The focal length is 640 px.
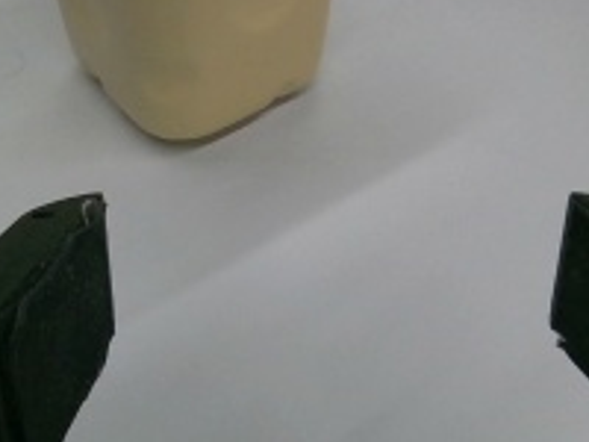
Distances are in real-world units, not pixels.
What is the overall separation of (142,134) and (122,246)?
5.3cm

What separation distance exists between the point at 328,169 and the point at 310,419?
3.84 inches

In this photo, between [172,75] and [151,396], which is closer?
[151,396]

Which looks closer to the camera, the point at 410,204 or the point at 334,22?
the point at 410,204

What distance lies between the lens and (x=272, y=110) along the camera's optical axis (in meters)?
0.26

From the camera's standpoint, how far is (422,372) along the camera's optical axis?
0.20 meters

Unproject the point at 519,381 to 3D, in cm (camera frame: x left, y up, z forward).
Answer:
(-6.9, -5.0, 19.6)

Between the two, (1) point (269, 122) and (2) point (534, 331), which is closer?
(2) point (534, 331)

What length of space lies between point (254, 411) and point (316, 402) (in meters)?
0.02

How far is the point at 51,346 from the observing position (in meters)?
0.08

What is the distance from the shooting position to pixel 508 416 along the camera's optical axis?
0.19m

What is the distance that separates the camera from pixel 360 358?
0.20 m

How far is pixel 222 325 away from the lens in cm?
20.0

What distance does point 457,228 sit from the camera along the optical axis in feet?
0.76

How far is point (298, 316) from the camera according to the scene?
0.20 meters

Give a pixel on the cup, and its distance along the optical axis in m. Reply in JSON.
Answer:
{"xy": [187, 4], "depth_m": 0.192}

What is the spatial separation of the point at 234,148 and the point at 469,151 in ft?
0.30

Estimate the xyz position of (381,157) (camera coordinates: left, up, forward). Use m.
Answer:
(-0.034, 0.024, 0.249)
